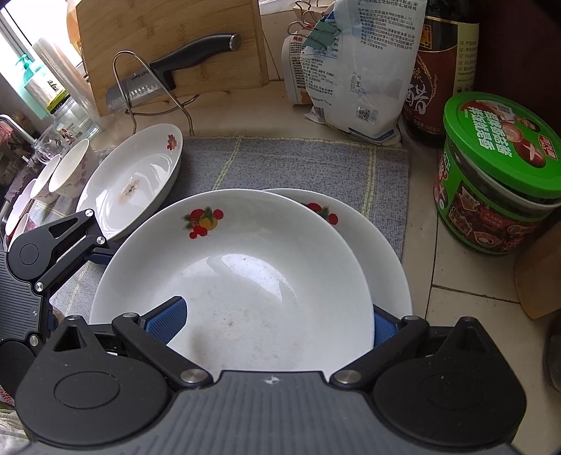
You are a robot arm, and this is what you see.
(1) From the camera, how far is the worktop at (466, 308) in mm?
Solution: 136
(2) How far back is the knife at (164, 77) relative to the dark sauce bottle at (441, 70), as seen by the camera in mm?
Solution: 122
(3) Compute the depth of the wooden board at (168, 38) in camera coordinates. Use mm.
Solution: 226
(4) Looking at this photo, would you say pixel (142, 265) is nearer to the camera than pixel (274, 358)? (yes/no)
Solution: no
(5) Not the pixel distance, the real one: how far is the knife at (164, 77) from the wooden board at (168, 38) in mm?
Solution: 53
(6) What's the depth to pixel (393, 330) in mm?
Solution: 91
(7) Along the viewing direction, how far away is pixel (427, 75) in mm?
Solution: 141
(8) Estimate how far from the lens pixel (405, 252) is. Use mm.
Solution: 169
